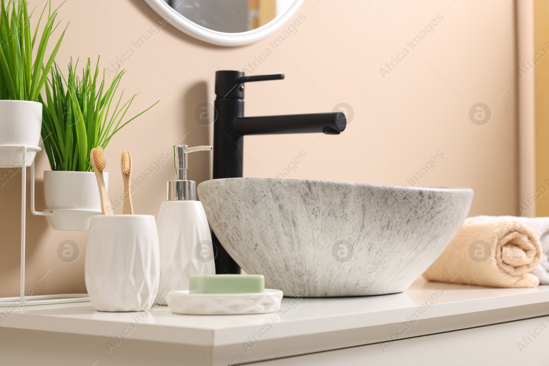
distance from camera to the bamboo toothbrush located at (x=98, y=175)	87.9cm.
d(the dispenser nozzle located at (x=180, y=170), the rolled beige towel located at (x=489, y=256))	46.6cm.
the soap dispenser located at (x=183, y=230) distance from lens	91.3cm.
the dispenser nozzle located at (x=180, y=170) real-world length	6.5cm.
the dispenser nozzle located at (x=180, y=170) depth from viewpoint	96.1cm.
